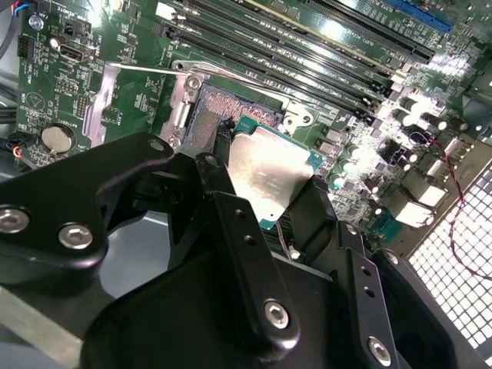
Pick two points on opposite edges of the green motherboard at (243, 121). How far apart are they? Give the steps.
Real size ≈ 31.7 cm
Edge pixels: (18, 121), (464, 121)
Size in pixels = 464 - 18 = 446 px
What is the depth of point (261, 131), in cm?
14.8
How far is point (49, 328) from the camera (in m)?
0.055
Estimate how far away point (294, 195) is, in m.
0.158
